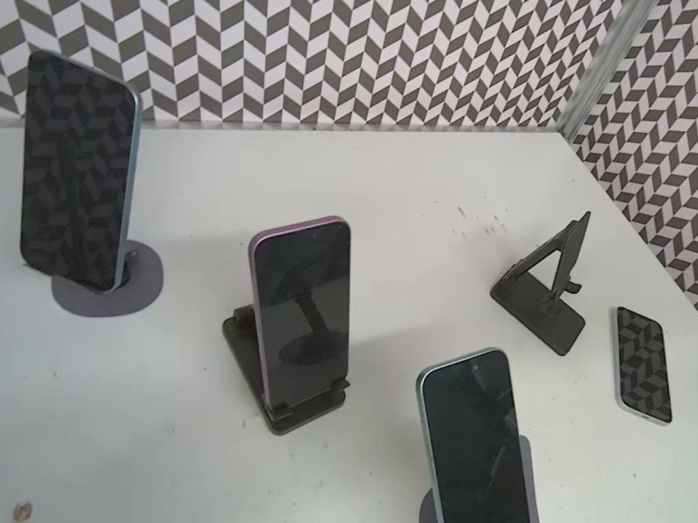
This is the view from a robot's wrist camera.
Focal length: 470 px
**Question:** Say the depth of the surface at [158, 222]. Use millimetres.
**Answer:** 512

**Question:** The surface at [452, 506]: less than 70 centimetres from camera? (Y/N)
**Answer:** Y

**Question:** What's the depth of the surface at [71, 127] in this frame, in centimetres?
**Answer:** 37

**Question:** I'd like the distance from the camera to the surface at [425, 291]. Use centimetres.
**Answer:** 53

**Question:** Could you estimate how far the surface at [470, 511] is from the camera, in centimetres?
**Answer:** 30

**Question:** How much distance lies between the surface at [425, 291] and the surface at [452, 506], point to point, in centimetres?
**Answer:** 26

